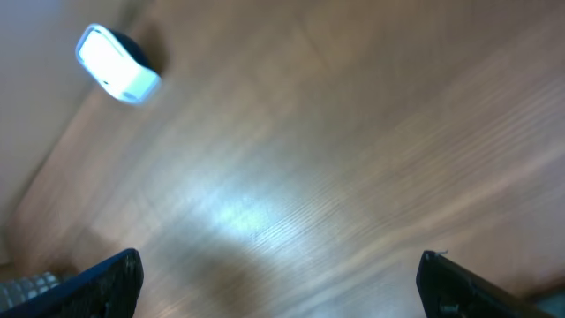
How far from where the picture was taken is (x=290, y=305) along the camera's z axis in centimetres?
44.6

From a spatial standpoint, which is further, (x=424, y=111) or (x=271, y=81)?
(x=271, y=81)

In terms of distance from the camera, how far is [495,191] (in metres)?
0.324

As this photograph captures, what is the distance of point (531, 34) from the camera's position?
0.308 metres

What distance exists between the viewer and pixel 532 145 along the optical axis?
1.013 ft

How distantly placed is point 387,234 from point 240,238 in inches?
9.41

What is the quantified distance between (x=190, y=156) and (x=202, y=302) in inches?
10.68

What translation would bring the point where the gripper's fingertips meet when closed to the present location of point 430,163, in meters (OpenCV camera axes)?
(0.188, -0.028, 0.260)

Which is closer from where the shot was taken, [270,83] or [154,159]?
[270,83]

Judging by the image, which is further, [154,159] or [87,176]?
[87,176]

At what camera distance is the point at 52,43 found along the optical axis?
55.4 centimetres

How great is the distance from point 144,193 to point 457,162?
1.844 feet

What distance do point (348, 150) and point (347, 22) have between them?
0.179 m

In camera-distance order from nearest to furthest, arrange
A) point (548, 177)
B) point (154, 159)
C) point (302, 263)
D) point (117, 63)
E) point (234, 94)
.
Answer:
point (548, 177) < point (302, 263) < point (234, 94) < point (117, 63) < point (154, 159)

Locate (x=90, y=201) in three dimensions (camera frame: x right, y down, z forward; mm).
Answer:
(-458, 105, 687)

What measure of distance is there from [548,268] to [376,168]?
0.206 meters

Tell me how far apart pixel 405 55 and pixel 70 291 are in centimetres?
40.1

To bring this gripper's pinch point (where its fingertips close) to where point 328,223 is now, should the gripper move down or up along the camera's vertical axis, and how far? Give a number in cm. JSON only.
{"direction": "down", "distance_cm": 5.9}

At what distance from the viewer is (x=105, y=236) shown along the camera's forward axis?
0.661 metres

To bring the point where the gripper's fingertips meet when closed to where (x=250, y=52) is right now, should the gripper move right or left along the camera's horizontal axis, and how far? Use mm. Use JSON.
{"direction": "left", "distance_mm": 48}

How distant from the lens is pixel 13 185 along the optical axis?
80.9 cm

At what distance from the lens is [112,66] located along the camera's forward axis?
1.732ft

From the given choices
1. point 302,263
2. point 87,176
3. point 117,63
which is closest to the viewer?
point 302,263

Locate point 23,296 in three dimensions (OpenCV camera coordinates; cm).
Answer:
(-55.7, 30.0, 61.7)

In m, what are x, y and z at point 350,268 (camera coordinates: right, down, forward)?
(0.100, 0.156, 0.402)

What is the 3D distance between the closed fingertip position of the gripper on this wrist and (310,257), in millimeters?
357

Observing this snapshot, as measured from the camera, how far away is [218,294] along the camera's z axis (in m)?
0.511
